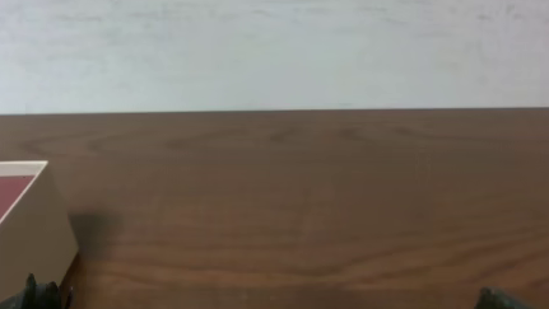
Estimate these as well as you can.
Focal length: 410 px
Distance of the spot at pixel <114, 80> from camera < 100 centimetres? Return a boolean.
True
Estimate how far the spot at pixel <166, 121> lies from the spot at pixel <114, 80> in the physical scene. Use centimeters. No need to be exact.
Close to 10 centimetres.
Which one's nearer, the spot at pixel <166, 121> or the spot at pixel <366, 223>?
The spot at pixel <366, 223>, it seems.
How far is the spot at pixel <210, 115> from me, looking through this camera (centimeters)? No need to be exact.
It's about 62 centimetres away.
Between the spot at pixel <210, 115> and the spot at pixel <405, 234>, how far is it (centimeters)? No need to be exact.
Roughly 35 centimetres.
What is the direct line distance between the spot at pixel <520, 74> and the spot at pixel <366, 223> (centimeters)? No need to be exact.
I get 37 centimetres.
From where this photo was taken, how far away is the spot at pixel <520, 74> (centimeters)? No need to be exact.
59 centimetres, roughly.
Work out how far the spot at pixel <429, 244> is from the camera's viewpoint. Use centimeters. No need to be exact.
About 36 centimetres.
